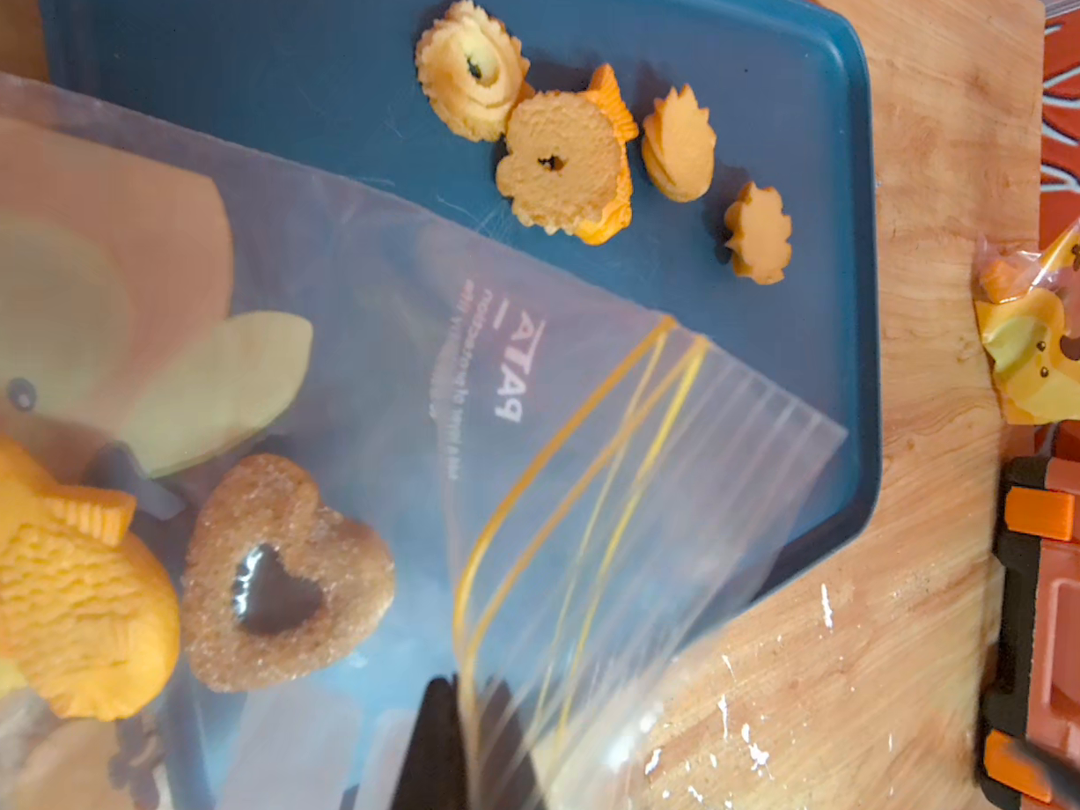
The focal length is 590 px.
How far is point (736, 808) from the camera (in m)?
0.30
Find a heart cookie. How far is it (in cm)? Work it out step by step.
Location: (268, 528)
Edge pixels: (195, 524), (343, 656)
Span in the image = sqrt((343 - 195)^2 + (656 - 524)^2) = 198 px
Physical span ≈ 5.2 cm
Depth = focal length * physical span / span in the image = 590 * 5.2 / 198 = 15.5 cm
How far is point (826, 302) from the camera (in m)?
0.33
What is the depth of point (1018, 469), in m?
0.49
